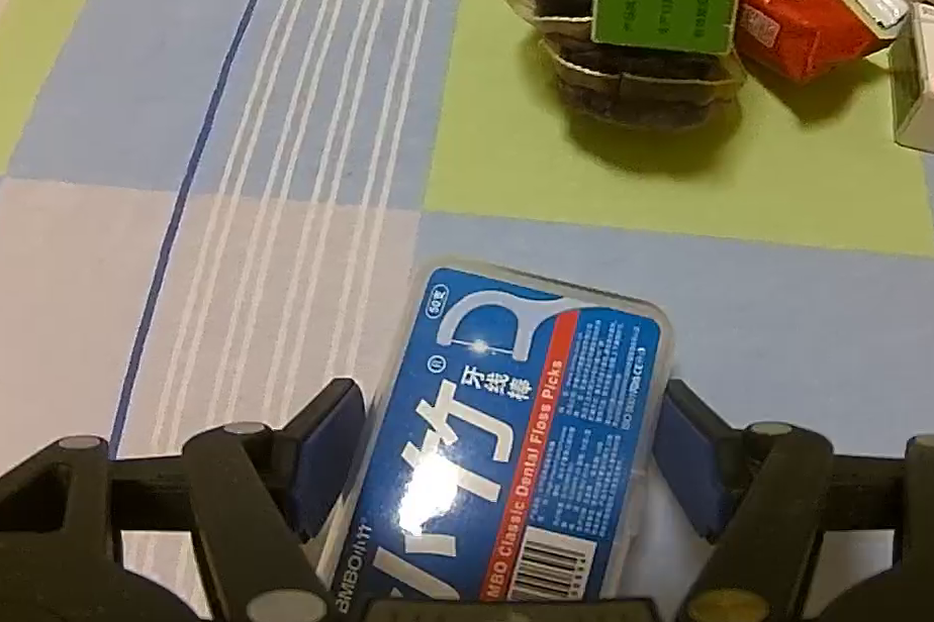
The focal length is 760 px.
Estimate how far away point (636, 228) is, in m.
0.202
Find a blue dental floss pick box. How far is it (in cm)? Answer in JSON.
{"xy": [518, 429], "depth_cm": 13.4}
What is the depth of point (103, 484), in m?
0.078
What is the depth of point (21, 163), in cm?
21.9
